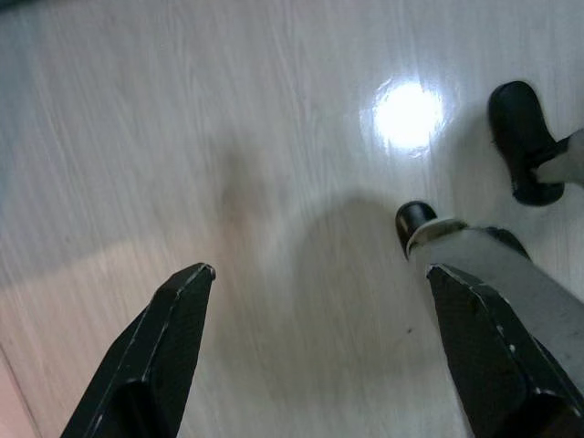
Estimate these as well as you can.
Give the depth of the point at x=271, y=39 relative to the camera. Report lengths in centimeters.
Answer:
53.5
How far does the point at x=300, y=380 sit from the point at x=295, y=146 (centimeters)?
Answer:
38.9
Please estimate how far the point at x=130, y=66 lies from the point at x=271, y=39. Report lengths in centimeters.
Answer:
21.4
